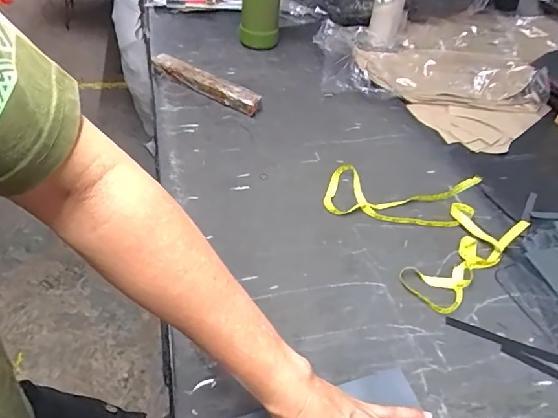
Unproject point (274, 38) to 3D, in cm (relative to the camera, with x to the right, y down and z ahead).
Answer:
(-1.1, -43.1, 106.9)

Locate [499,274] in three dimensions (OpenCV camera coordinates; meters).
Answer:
(0.298, 0.088, 0.571)

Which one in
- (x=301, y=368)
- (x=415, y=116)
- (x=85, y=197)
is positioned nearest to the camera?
(x=85, y=197)

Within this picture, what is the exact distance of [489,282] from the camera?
55.9 centimetres

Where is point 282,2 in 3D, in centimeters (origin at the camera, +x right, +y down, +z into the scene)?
(1.1, -62.1, 127.4)

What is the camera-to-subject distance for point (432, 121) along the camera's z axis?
2.943ft

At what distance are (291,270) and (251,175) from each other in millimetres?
201

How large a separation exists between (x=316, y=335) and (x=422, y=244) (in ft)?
0.73

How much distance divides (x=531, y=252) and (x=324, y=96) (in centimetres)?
49.4

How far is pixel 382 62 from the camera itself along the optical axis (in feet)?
3.70

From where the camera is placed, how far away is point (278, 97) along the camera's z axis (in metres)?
0.88

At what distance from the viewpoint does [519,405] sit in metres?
0.44

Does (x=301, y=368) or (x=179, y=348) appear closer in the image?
(x=301, y=368)

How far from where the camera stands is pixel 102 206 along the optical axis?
0.944 feet

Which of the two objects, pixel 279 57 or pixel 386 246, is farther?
pixel 279 57

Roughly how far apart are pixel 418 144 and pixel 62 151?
0.70 meters

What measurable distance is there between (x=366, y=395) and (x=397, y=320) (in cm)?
10.3

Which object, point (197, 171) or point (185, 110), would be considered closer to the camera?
point (197, 171)

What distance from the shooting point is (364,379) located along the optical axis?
448 mm

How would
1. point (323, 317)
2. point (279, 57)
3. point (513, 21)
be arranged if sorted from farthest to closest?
point (513, 21), point (279, 57), point (323, 317)

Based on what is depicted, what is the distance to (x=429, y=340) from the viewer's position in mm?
492

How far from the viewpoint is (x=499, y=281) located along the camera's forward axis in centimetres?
56.3

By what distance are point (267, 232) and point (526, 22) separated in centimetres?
114.0
